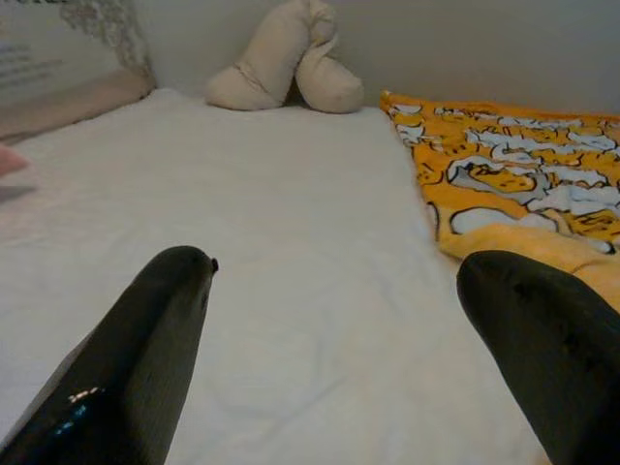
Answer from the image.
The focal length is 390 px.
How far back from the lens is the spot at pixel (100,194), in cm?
Around 60 centimeters.

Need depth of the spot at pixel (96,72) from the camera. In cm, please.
Close to 105 centimeters.

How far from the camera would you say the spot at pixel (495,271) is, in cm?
9 centimeters or so.

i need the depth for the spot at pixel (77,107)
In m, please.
The spot at pixel (77,107) sits about 0.95 meters away.

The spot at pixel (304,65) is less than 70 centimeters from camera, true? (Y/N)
N

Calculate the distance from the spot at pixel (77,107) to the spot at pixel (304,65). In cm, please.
About 60 centimeters.

